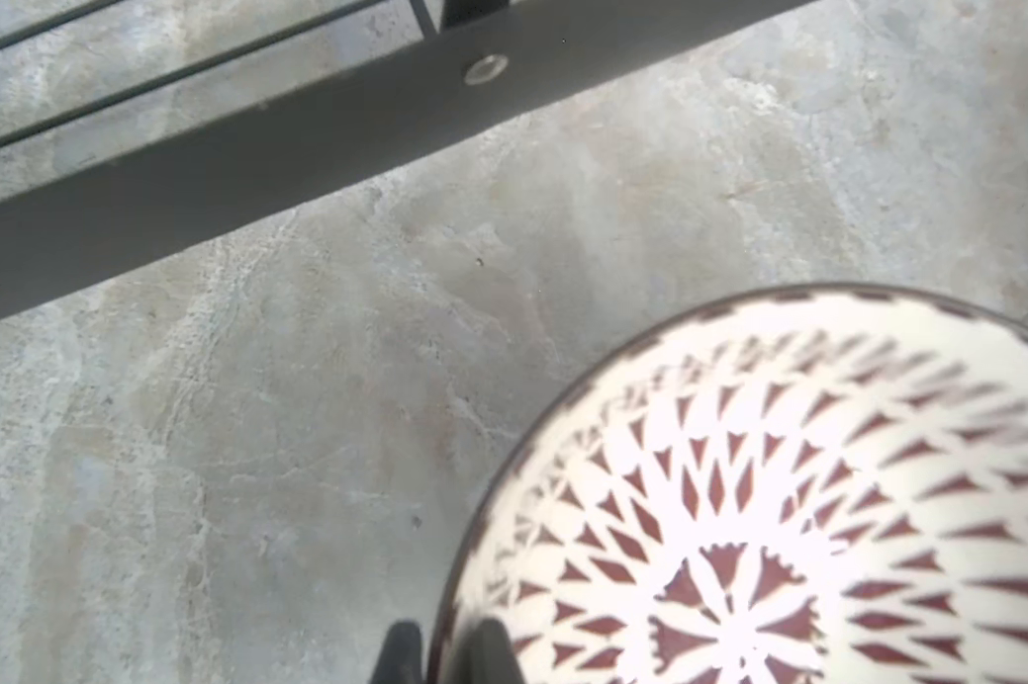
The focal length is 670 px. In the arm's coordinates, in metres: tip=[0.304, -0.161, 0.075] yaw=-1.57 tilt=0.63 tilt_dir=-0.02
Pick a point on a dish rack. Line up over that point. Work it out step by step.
Dish rack: pixel (536, 46)
Where the gripper would land: (434, 550)
Offset right in the picture ≈ 0.017 m
Offset up in the picture ≈ 0.090 m
Picture right, in the arm's axes = (cos(yaw), sin(yaw)) = (cos(-1.57), sin(-1.57)) = (0.001, -1.000)
Picture up, in the arm's axes = (-sin(yaw), cos(yaw)) = (1.000, 0.001)
Move = offset right * picture right + offset up * picture up = 0.017 * (0.001, -1.000) + 0.090 * (1.000, 0.001) = (0.090, -0.017) m
Goal = tip + move = (0.304, -0.161) + (0.090, -0.017) = (0.394, -0.178) m
Distance to move = sqrt(0.090^2 + (-0.017)^2) = 0.092 m
Lined up before the move (within 0.02 m)? 0.092 >= 0.02, so no
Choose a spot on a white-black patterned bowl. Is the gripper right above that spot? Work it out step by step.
White-black patterned bowl: pixel (846, 593)
Where the gripper would land: (434, 550)
Offset right in the picture ≈ 0.080 m
Offset up in the picture ≈ -0.001 m
Picture right, in the arm's axes = (cos(yaw), sin(yaw)) = (cos(-1.57), sin(-1.57)) = (0.001, -1.000)
Picture up, in the arm's axes = (-sin(yaw), cos(yaw)) = (1.000, 0.001)
Move = offset right * picture right + offset up * picture up = 0.080 * (0.001, -1.000) + (-0.001) * (1.000, 0.001) = (-0.001, -0.080) m
Goal = tip + move = (0.304, -0.161) + (-0.001, -0.080) = (0.303, -0.241) m
Distance to move = sqrt((-0.001)^2 + (-0.080)^2) = 0.080 m
Lined up (within 0.02 m)? 0.080 >= 0.02, so no
